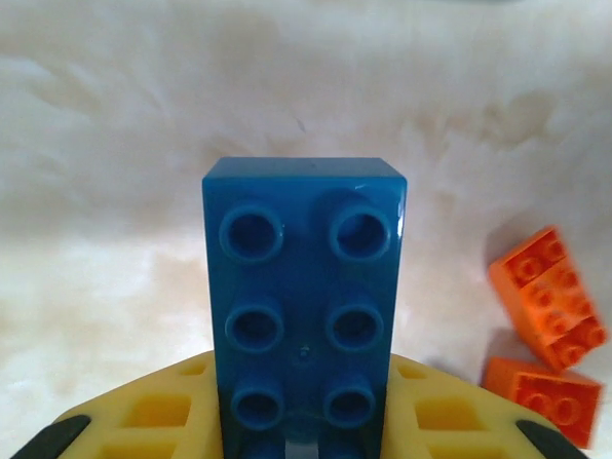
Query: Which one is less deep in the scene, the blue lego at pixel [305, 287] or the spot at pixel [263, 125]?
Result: the blue lego at pixel [305, 287]
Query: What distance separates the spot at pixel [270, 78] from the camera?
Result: 17.4 centimetres
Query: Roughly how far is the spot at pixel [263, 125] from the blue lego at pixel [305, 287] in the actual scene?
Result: 12.1 centimetres
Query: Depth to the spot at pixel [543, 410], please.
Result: 18.7 centimetres
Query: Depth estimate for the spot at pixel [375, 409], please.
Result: 6.7 centimetres
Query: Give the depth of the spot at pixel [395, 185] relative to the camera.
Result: 6.5 centimetres
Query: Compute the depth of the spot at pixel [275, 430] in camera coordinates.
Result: 7.7 centimetres
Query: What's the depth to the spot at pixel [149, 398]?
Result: 6.9 centimetres
